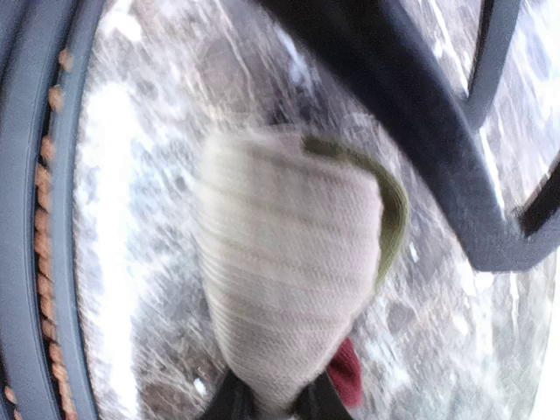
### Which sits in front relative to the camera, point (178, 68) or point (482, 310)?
Point (178, 68).

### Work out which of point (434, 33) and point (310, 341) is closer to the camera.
Point (310, 341) sits closer.

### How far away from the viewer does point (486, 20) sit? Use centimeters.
Around 6.1 cm.

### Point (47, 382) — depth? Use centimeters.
The depth is 8.1 cm.

